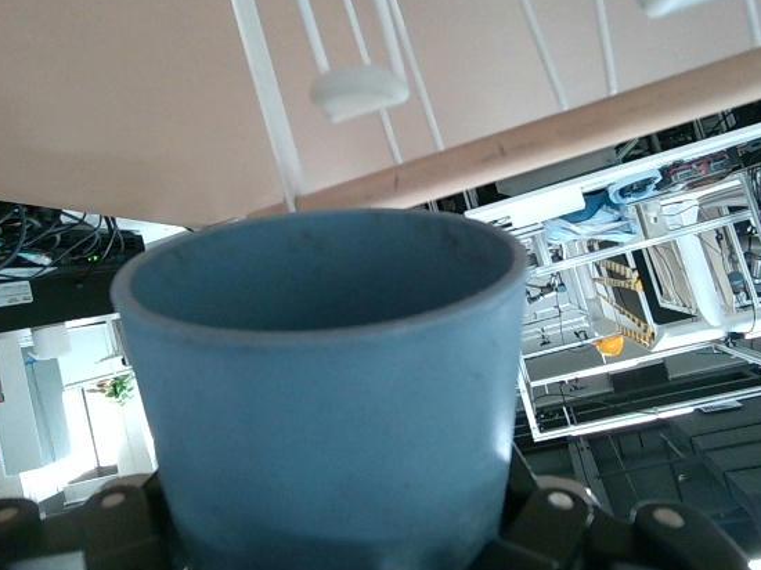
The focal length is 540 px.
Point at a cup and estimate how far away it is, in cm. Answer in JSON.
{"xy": [324, 357], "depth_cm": 8.1}
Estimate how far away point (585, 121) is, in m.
0.152
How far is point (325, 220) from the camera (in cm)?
14.6
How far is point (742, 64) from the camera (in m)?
0.144
